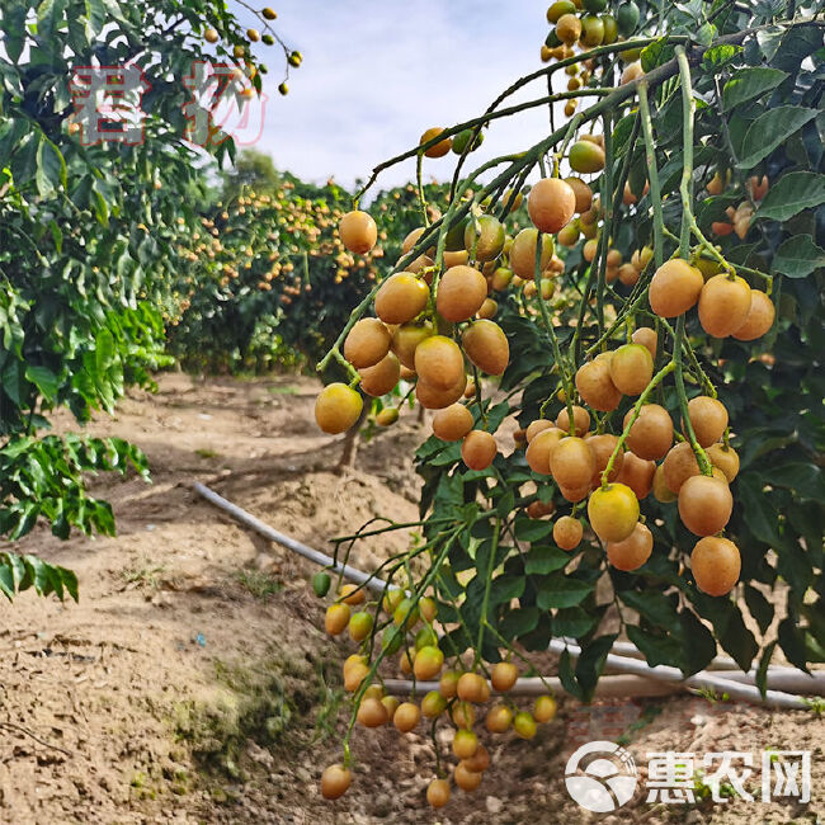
Prompt: Which is farther out, the green leaf at (x=772, y=132) or the fruit stalk at (x=651, y=173)?
Response: the green leaf

Prompt: which is deeper the spot at pixel (x=641, y=362) or the spot at pixel (x=791, y=45)
Response: the spot at pixel (x=791, y=45)

Prompt: Depth reading at the spot at pixel (x=796, y=250)? (in inches)
Response: about 28.3 inches

Prompt: Depth of the spot at pixel (x=423, y=301) from the viewer? (in inches)
Response: about 21.8 inches

Prompt: Judging from the image, how far is the green leaf at (x=772, y=132) from the fruit stalk at (x=651, y=173)? (in inches)
Response: about 6.2 inches

